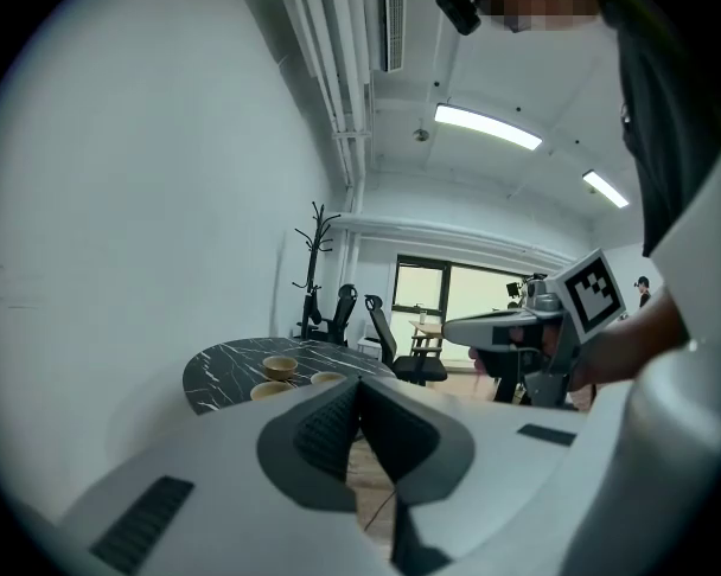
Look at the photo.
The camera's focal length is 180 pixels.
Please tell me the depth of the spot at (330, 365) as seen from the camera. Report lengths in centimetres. Approx. 71.4 centimetres.
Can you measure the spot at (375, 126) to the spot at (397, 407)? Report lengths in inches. Approx. 120.5 inches.
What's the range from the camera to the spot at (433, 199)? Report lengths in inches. Approx. 102.5 inches.
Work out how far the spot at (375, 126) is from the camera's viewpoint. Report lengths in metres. Approx. 2.018 metres.
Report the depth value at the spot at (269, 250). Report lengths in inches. Approx. 52.3 inches.
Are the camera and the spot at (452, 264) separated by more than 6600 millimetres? No.
